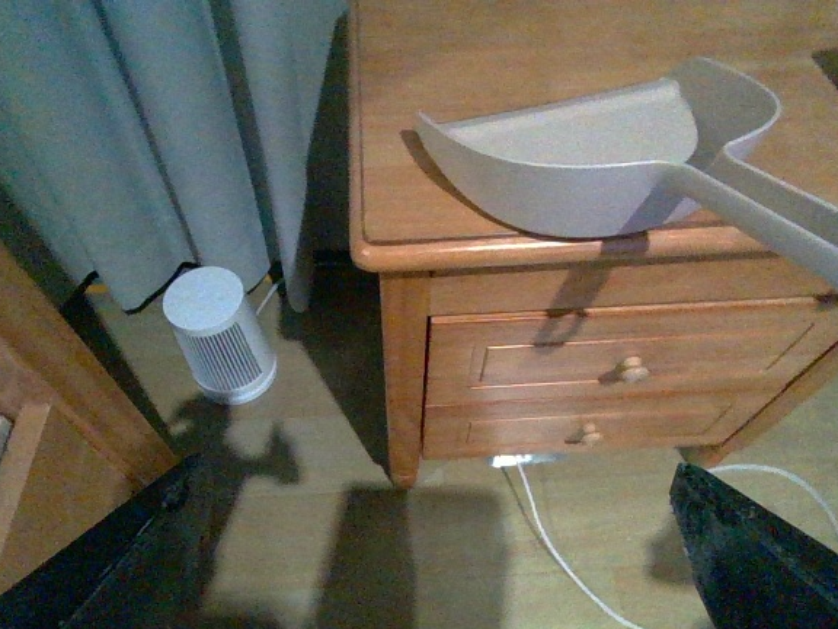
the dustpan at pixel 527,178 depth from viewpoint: 0.331 metres
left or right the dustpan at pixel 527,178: right
